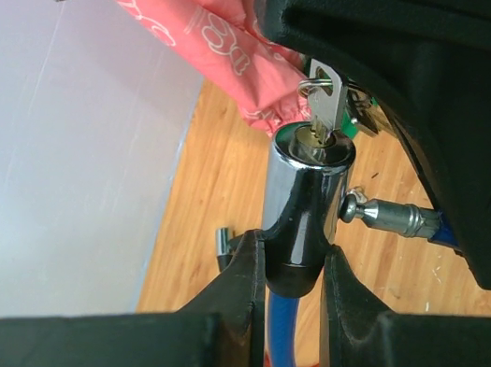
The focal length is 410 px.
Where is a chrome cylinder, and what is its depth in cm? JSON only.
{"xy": [309, 171], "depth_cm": 10.7}
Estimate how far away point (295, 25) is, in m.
0.08
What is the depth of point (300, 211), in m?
0.12
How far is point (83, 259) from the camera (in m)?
0.63
